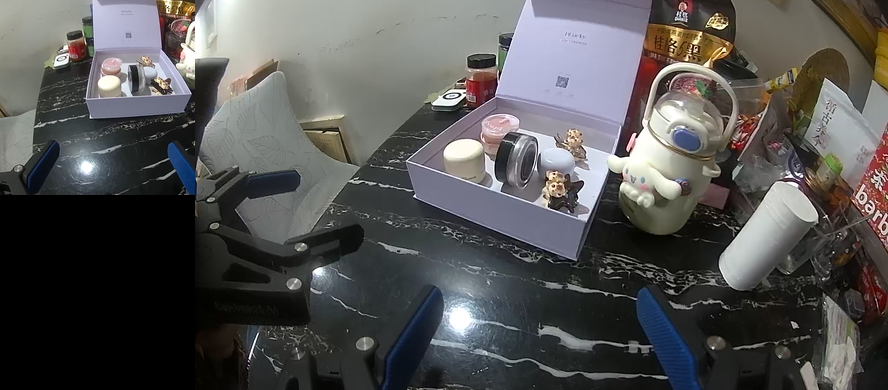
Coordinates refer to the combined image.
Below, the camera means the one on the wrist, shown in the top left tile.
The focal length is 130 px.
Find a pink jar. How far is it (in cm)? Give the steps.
Location: (111, 66)
Edge pixels: (101, 67), (121, 65)
Apparent size = √((121 − 101)² + (67 − 65)²) = 20 px
Actual size ≈ 5.3 cm
Distance from the camera = focal length × actual size / apparent size = 130 × 5.3 / 20 = 34.5 cm
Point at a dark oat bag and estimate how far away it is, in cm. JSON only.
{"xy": [176, 7], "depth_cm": 32.7}
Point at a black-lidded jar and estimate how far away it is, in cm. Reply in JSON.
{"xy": [136, 79], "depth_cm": 28.3}
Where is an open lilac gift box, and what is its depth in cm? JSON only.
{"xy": [139, 105], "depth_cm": 25.8}
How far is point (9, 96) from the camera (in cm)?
59.5
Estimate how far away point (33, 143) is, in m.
0.24
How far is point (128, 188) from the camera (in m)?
0.18
